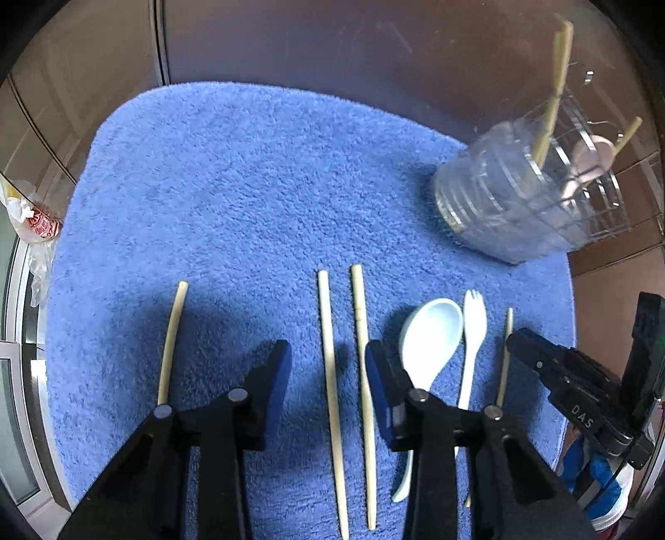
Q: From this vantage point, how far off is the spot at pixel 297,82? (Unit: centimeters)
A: Its depth is about 17.2 cm.
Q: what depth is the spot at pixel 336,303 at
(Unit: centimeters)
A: About 14.6 cm from the camera.
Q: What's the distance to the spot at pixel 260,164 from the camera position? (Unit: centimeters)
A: Somewhere near 15.0 cm.
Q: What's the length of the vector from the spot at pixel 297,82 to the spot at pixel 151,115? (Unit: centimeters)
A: Around 12.6 cm, point to point.
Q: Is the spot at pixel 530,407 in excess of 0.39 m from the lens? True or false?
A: False.
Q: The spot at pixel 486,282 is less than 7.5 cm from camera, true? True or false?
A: False.
